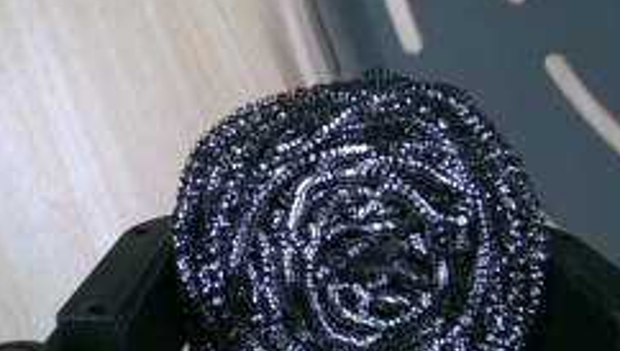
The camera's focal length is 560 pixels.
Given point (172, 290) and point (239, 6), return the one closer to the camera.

Out of point (172, 290) and point (239, 6), closest to the camera is point (172, 290).

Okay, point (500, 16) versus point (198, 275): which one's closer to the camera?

In the depth comparison of point (500, 16) and point (198, 275), the closer one is point (198, 275).

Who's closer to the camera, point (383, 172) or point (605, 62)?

Of point (383, 172) and point (605, 62), nearest the camera position is point (383, 172).

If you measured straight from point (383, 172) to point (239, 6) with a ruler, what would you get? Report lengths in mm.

A string stretched from point (383, 172) to point (239, 6) would measure 148 mm.

